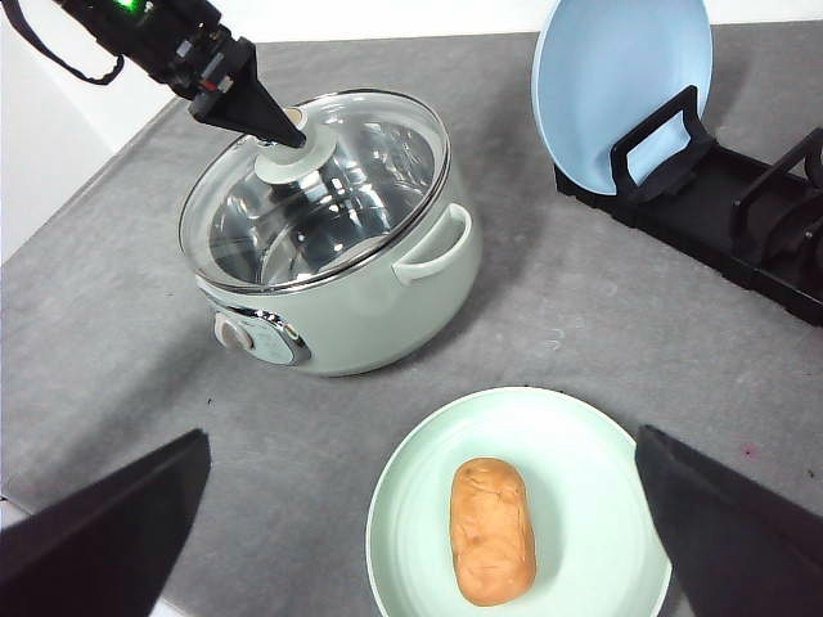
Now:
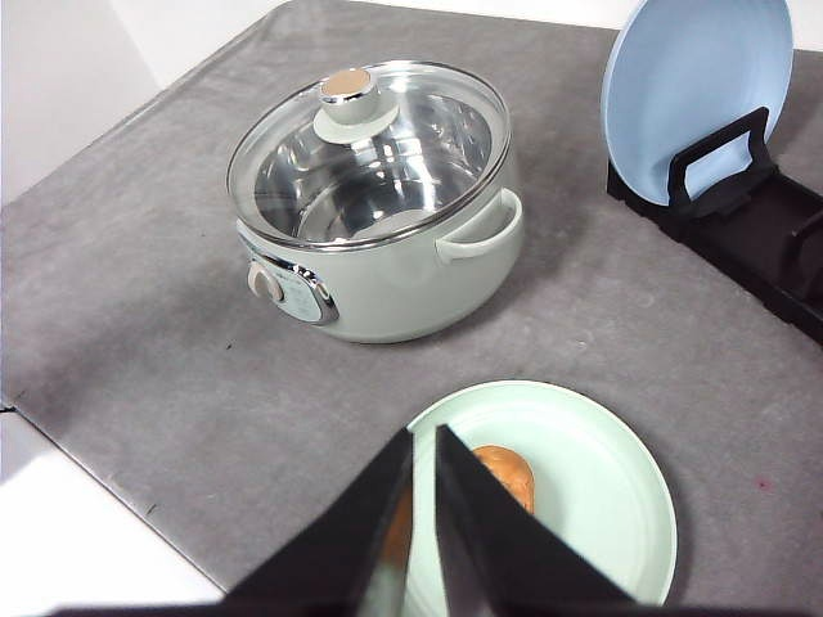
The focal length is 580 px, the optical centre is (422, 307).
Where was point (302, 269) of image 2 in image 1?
[266, 313]
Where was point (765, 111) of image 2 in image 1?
[694, 88]
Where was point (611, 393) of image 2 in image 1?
[589, 386]
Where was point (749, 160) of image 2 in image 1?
[687, 137]
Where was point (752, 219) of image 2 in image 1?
[699, 194]
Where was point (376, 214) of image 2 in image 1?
[336, 246]
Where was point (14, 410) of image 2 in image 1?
[7, 499]
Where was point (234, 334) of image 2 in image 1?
[213, 388]
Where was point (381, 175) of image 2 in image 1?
[334, 208]
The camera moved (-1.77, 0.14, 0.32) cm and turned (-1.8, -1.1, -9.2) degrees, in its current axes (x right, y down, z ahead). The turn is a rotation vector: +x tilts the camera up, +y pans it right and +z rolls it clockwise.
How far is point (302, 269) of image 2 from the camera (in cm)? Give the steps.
In image 1: (266, 313)
Lens distortion: small
With the camera's turn undone = (266, 313) rotated by (1.8, 1.1, 9.2) degrees = (280, 271)
Parallax in x = 280 - 302 = -22 px
Pixels from centre = 280 - 422 = -142 px
Depth = (focal length × move right - pixels from centre × move ahead) / parallax = (580 × (-1.77) - (-142) × 0.32) / (-22) = (-1026.6 - (-45.44)) / (-22) = -981.16 / (-22) = 44.6 cm
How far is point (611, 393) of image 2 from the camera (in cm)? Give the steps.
In image 1: (589, 386)
Lens distortion: small
With the camera's turn undone = (589, 386) rotated by (1.8, 1.1, 9.2) degrees = (587, 395)
Parallax in x = 587 - 611 = -24 px
Pixels from centre = 587 - 422 = 165 px
Depth = (focal length × move right - pixels from centre × move ahead) / parallax = (580 × (-1.77) - 165 × 0.32) / (-24) = (-1026.6 - 52.8) / (-24) = -1079.4 / (-24) = 45.0 cm
